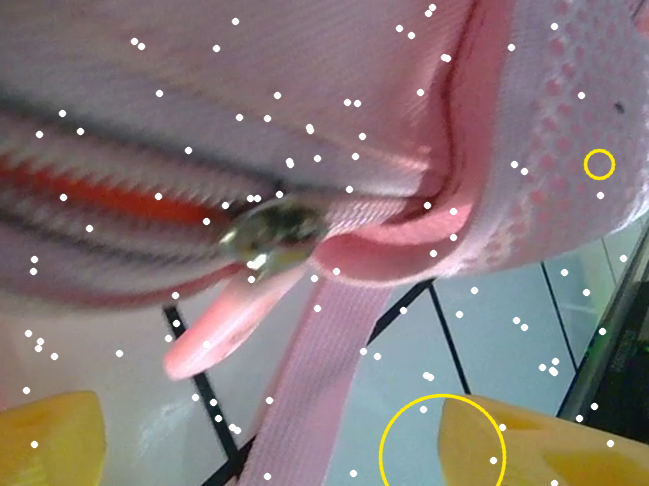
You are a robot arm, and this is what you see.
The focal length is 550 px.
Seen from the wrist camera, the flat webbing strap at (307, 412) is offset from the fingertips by 1.0 cm to the right.
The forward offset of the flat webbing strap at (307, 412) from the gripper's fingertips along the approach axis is 3.7 cm.
